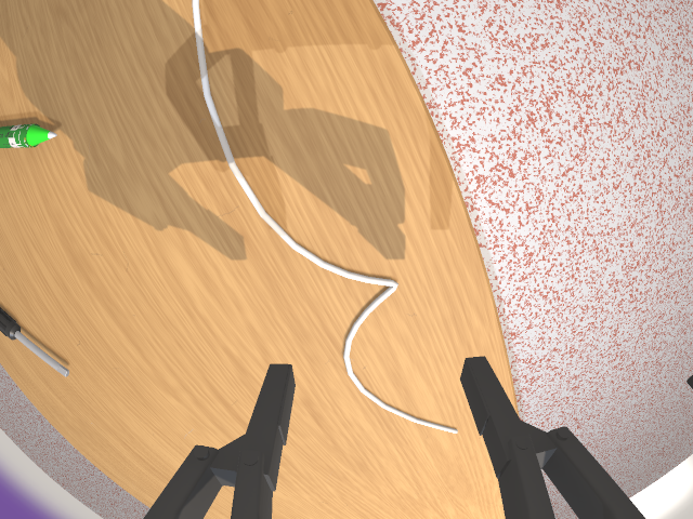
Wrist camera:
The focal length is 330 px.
> please estimate depth for the screwdriver at (14, 332)
Report lengths in cm.
Roughly 18.9cm
> Where along the depth axis is the marker at (24, 136), counting from the camera, in cm?
Roughly 12.0cm
> Tell me if pixel (175, 378) is nearer to the camera than 30cm.
Yes
> Camera-to-pixel (657, 149) range, in cm?
Roughly 72.4cm
> Guess how far pixel (211, 296) is from the lens. Report lengths in cm.
Roughly 17.5cm
> Which is nearer to the camera, would you say: pixel (164, 125) or pixel (558, 410)?
Pixel (164, 125)
> What is the true 3D distance from the marker at (24, 136) to the screwdriver at (14, 332), in cm?
Roughly 19.5cm
> How much farther from the camera is pixel (57, 213) than pixel (172, 41), in cm?
Roughly 3.6cm
